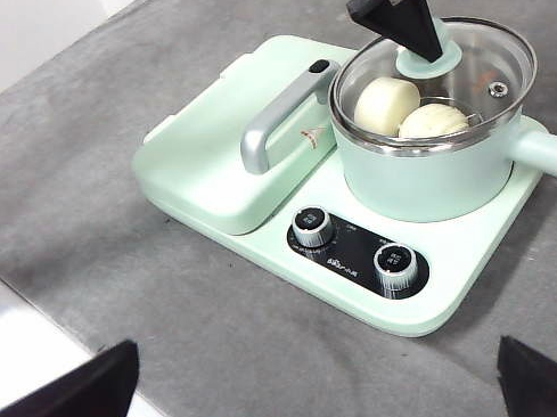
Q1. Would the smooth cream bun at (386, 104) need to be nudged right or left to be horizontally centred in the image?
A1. left

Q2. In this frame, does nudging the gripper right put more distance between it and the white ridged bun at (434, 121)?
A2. no

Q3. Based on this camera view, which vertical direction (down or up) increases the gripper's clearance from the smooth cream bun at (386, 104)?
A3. down

